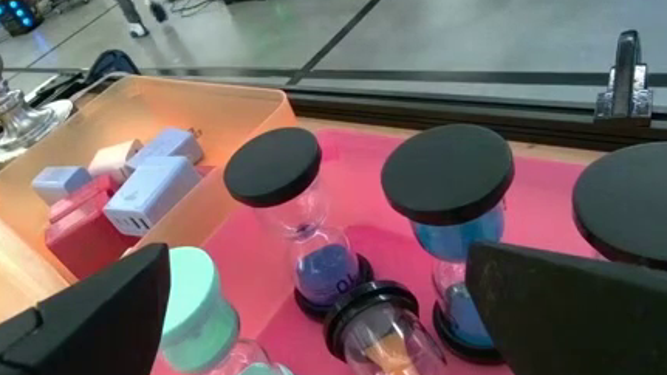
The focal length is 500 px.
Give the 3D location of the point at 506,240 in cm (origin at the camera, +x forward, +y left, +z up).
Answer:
(26.3, -8.6, -2.7)

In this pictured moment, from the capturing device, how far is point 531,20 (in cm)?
210.2

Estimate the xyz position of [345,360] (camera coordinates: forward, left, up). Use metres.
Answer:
(0.235, -0.005, -0.080)

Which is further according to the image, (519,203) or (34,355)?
(519,203)

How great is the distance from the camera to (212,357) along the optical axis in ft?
0.62

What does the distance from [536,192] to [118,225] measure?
10.48 inches

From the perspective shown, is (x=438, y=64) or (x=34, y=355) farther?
(x=438, y=64)

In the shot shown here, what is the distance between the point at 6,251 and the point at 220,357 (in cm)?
37.4

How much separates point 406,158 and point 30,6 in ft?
19.59

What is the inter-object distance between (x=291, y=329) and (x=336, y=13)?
9.283ft

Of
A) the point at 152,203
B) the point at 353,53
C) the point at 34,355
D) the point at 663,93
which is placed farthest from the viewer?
the point at 353,53

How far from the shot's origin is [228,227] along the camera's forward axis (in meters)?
0.26

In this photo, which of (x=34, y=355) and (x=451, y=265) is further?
(x=451, y=265)

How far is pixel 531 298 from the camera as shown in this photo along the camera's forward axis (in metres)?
0.09

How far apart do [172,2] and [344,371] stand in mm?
4703

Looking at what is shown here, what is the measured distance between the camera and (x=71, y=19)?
15.529 feet

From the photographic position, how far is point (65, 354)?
0.203 ft

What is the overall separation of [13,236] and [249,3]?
11.308 feet

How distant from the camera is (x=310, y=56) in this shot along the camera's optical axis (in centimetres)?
260.1

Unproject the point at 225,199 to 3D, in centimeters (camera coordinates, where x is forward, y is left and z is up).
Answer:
(30.9, 6.8, -0.7)

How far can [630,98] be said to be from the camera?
28.2 centimetres

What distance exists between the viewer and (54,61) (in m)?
4.04

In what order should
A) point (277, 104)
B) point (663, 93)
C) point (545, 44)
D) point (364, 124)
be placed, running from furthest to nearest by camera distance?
point (545, 44) → point (663, 93) → point (364, 124) → point (277, 104)
